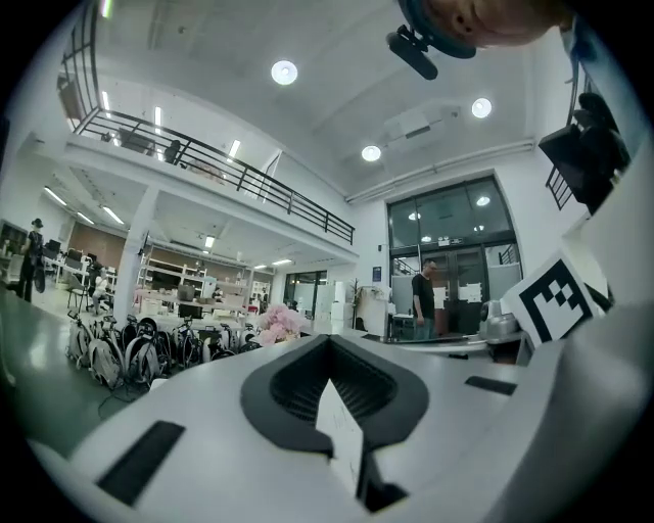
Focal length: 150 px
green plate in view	0
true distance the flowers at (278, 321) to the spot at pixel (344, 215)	517 centimeters
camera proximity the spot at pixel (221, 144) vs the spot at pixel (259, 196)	the spot at pixel (259, 196)
